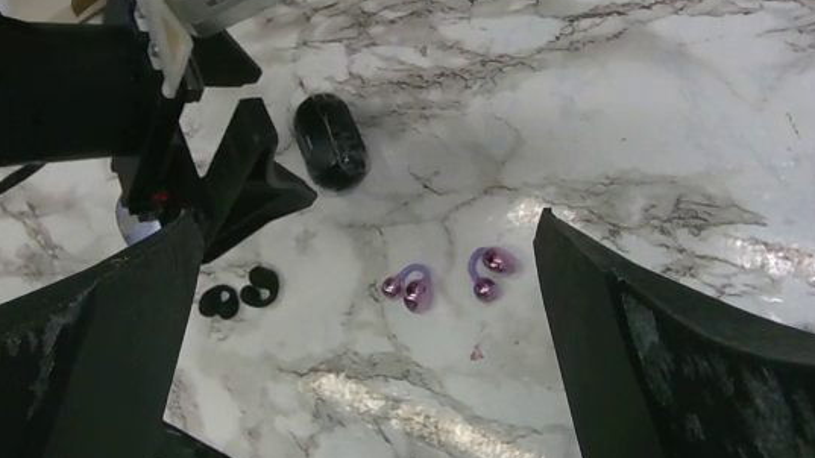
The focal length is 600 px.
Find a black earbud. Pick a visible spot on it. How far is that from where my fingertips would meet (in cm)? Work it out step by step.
Where the fingertips would meet: pixel (365, 232), depth ≈ 14.9 cm
Black earbud: pixel (258, 294), depth ≈ 38.1 cm
Ahead = object depth − fingertip depth = 38.1 − 14.9 = 23.2 cm
Right of the fingertips ≈ -7.8 cm
Down from the fingertips ≈ 7.1 cm
Total distance = √(ahead² + right² + down²) = √(23.2² + (-7.8)² + 7.1²) = 25.5 cm
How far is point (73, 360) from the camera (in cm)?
9.0
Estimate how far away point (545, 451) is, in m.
0.290
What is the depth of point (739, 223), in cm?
27.8
